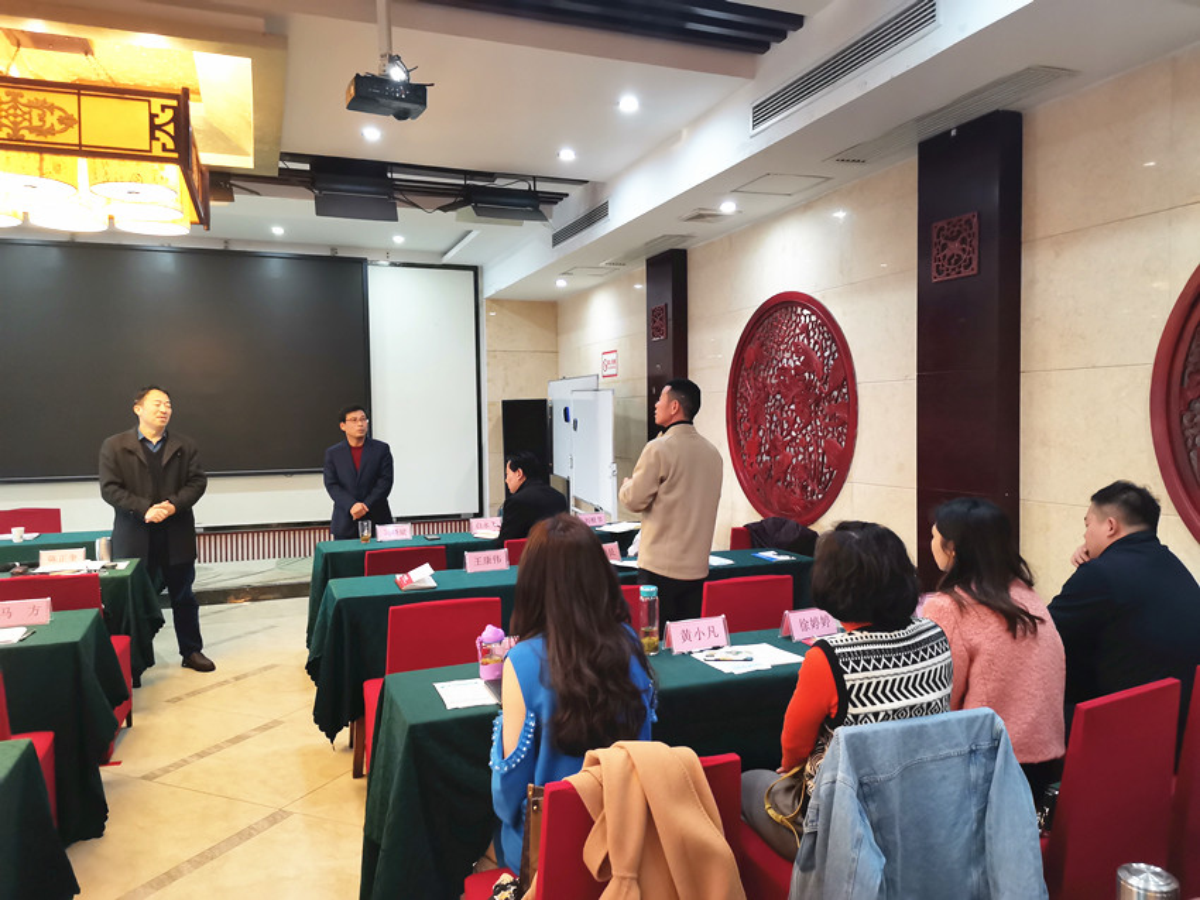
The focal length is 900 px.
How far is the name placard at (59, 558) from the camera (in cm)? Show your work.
Opposite edges: (39, 559), (85, 555)
Real size ≈ 23.8 cm
Size in the image = √((85 − 39)² + (559 − 555)²) = 46 px
Distance = focal length × real size / size in the image = 900 × 23.8 / 46 = 465.7 cm
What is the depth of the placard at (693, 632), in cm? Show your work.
Opposite edges: (664, 640), (728, 630)
Real size ≈ 19.9 cm
Size in the image = √((728 − 664)² + (640 − 630)²) = 65 px
Distance = focal length × real size / size in the image = 900 × 19.9 / 65 = 275.5 cm
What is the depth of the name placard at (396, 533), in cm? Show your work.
Opposite edges: (375, 533), (412, 530)
Real size ≈ 22.9 cm
Size in the image = √((412 − 375)² + (533 − 530)²) = 37 px
Distance = focal length × real size / size in the image = 900 × 22.9 / 37 = 557.0 cm
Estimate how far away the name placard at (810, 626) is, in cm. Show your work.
Opposite edges: (780, 631), (839, 623)
Real size ≈ 19.9 cm
Size in the image = √((839 − 780)² + (631 − 623)²) = 60 px
Distance = focal length × real size / size in the image = 900 × 19.9 / 60 = 298.5 cm
